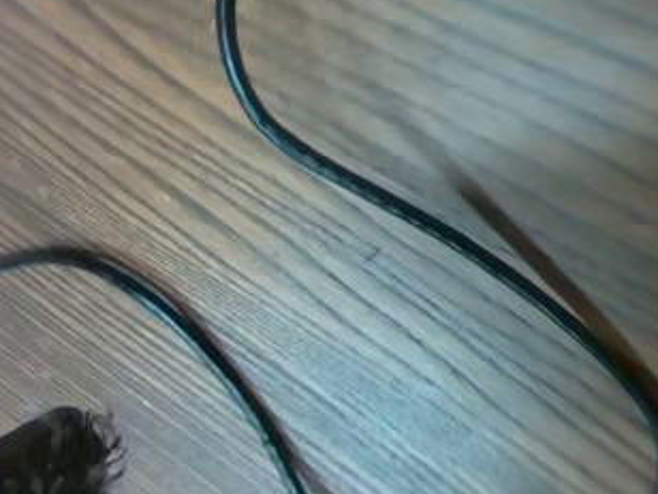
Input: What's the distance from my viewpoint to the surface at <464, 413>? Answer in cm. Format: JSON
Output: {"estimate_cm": 21}
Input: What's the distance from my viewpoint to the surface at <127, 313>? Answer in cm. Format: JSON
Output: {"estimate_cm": 25}
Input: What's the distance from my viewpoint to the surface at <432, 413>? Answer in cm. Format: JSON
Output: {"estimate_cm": 21}
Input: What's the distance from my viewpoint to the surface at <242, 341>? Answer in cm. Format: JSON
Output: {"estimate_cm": 23}
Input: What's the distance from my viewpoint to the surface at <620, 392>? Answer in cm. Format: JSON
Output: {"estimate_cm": 18}
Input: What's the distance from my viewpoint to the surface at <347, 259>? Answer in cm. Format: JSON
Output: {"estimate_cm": 21}
